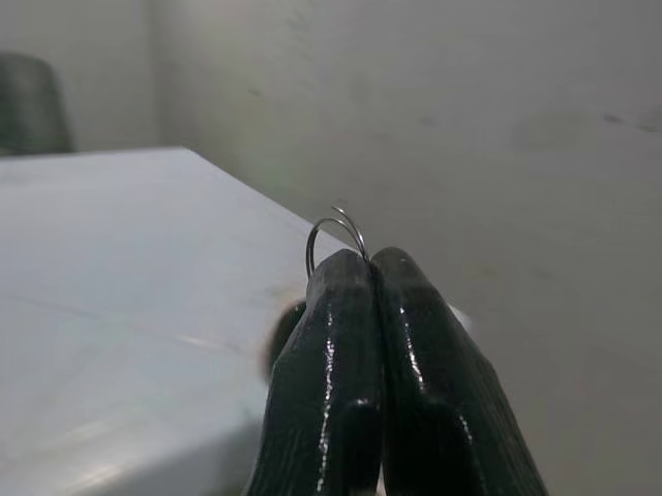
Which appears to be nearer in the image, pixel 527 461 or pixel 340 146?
pixel 527 461

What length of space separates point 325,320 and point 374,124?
2.552 feet

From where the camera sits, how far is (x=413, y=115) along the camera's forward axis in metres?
0.77

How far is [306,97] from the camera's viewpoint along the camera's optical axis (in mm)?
932

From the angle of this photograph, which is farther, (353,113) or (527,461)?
(353,113)

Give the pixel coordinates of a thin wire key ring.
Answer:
(333, 233)

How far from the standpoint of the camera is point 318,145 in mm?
926

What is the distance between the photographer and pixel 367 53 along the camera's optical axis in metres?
0.79

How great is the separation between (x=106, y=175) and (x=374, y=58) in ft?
1.88

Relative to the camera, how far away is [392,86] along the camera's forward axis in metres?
0.77

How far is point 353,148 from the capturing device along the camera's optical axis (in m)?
0.84

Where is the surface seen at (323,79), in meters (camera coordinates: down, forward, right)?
(-0.343, 0.876, -0.013)

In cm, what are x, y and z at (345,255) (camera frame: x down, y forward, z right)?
(0.3, 8.9, 0.3)

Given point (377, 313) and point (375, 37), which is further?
point (375, 37)

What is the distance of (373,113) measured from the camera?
2.619 feet

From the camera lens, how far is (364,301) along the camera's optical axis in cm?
7.2

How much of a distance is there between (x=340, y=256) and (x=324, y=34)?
87.2 cm

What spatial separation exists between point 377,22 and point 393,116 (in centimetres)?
17.5
